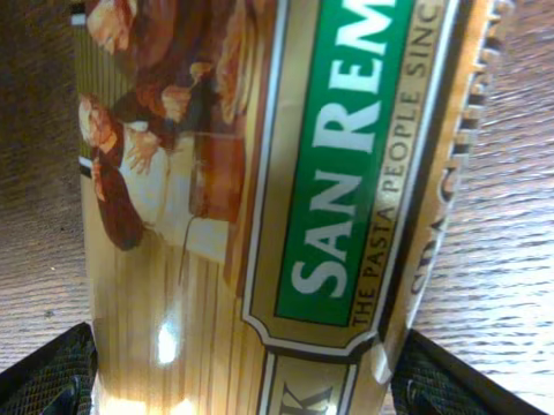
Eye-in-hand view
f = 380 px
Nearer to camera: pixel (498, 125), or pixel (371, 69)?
The nearer one is pixel (371, 69).
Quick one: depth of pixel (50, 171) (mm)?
113 mm or so.
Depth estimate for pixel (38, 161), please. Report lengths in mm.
The camera is 113 mm from pixel (38, 161).
